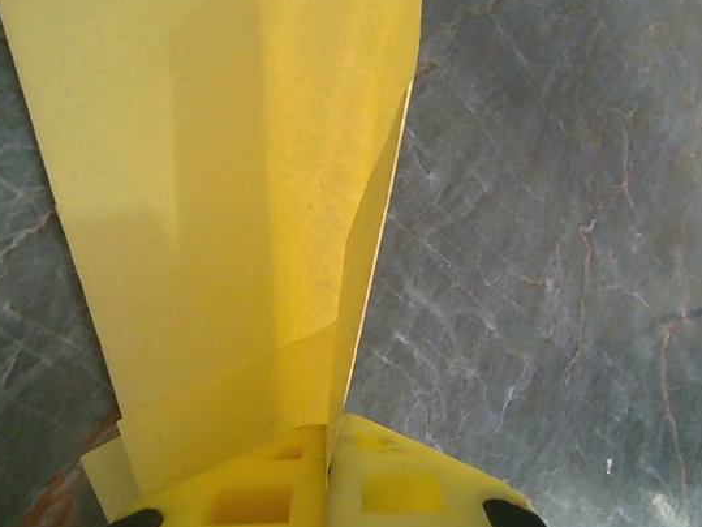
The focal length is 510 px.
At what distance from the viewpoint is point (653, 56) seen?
276mm

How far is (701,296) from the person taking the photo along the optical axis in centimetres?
25.4

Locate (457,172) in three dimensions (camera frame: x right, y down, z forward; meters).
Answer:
(0.032, -0.028, 0.157)

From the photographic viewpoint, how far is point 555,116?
20.0 centimetres

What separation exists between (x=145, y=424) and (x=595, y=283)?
16.8cm

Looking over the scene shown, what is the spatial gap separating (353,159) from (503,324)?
73 millimetres

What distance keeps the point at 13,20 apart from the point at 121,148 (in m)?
0.03

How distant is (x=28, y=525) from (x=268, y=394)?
0.04m

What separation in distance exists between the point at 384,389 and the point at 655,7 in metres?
0.29

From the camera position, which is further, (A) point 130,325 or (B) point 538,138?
(B) point 538,138

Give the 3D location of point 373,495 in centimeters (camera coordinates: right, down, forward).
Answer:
(0.3, 3.1, 6.8)

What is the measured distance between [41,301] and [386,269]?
0.08 m

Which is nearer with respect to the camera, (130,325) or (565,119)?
(130,325)

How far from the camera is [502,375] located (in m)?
0.15

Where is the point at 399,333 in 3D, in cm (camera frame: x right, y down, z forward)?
(1.2, 1.8, 13.1)

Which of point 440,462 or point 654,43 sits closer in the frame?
point 440,462

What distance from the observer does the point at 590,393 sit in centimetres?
17.9

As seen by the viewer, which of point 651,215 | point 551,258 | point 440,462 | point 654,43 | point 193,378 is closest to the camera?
point 440,462

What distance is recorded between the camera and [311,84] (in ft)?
0.36

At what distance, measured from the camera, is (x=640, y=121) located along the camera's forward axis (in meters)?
0.25

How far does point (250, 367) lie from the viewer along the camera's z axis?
96mm

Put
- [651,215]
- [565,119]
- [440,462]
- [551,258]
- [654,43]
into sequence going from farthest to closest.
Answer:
1. [654,43]
2. [651,215]
3. [565,119]
4. [551,258]
5. [440,462]

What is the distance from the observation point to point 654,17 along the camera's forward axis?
0.950ft
